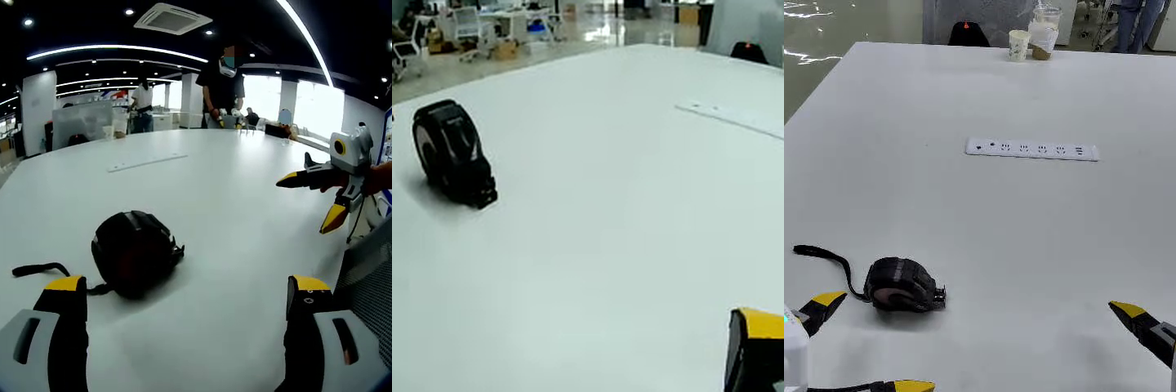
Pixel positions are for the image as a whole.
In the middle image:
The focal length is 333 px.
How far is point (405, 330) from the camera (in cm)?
17.4
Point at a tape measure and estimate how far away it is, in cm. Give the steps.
Position in the image: (455, 151)
Edge pixels: (433, 104), (469, 202)
Size in the image = sqrt((469 - 433)^2 + (202 - 104)^2) = 104 px
Real size ≈ 9.7 cm
Depth = focal length * real size / size in the image = 333 * 9.7 / 104 = 31.1 cm
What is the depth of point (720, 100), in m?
0.524
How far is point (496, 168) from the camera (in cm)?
35.6
